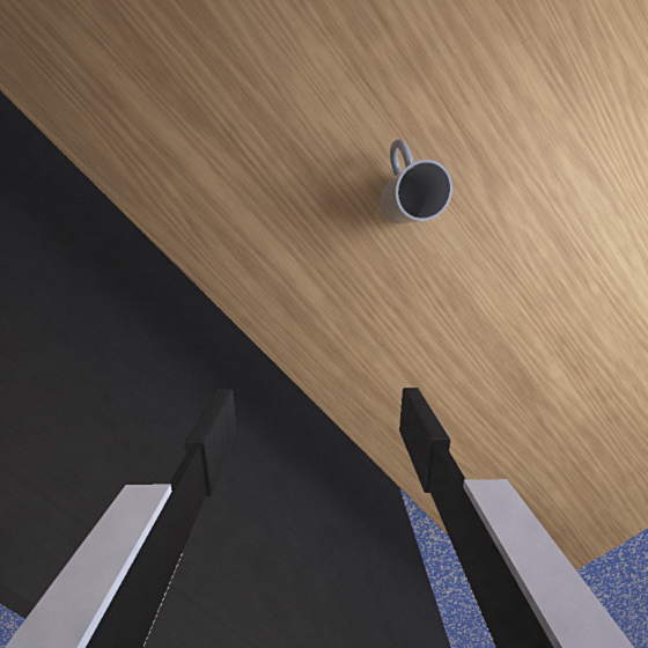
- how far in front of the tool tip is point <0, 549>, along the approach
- The forward offset of point <0, 549> from the gripper's fingertips along the approach axis is 7 centimeters.
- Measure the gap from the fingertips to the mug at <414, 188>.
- From the fingertips, the distance to the mug at <414, 188> comes to 41 centimeters.
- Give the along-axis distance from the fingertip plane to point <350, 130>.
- The gripper's remaining advance to be level with point <350, 130> is 36 centimeters.
